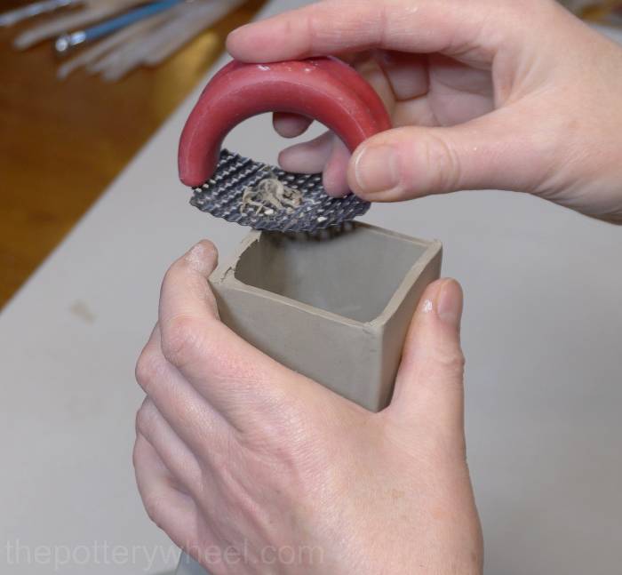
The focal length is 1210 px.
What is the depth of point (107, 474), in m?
0.45
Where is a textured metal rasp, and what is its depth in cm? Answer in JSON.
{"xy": [279, 220], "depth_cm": 36.2}
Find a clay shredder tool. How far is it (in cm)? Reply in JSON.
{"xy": [264, 180], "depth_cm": 37.9}
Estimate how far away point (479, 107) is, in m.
0.43
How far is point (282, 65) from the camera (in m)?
0.35
